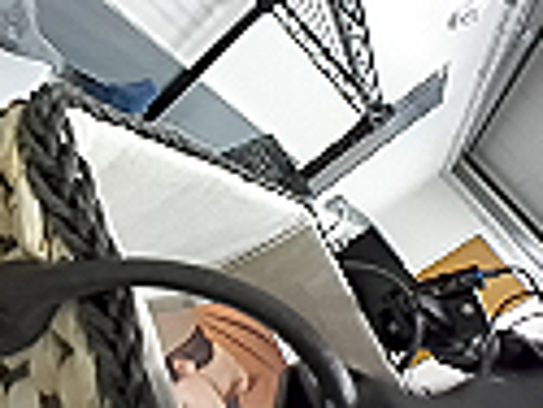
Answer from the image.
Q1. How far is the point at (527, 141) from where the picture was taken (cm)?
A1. roughly 308.7 centimetres

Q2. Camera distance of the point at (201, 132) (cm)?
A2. roughly 100.8 centimetres

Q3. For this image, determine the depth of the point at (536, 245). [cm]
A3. roughly 386.3 centimetres

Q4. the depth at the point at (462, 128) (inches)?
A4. roughly 114.0 inches

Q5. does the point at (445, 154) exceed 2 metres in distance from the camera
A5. yes

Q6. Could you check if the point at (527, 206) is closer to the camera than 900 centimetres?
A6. yes

